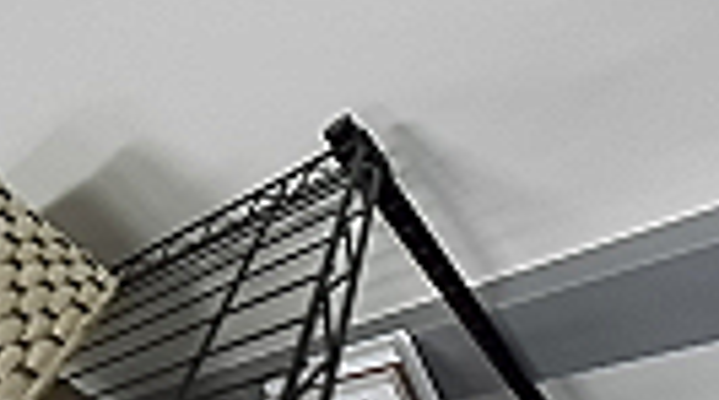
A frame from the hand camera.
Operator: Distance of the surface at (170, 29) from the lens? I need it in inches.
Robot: Around 15.1 inches.
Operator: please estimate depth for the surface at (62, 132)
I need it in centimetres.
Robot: Depth: 45.7 centimetres.
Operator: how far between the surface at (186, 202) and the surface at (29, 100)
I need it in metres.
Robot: The distance is about 0.167 metres.
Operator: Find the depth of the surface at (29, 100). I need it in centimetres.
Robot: 44.4 centimetres, roughly.
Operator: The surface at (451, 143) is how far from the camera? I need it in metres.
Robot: It's about 0.392 metres away.
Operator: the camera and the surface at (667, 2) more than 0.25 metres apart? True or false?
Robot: True
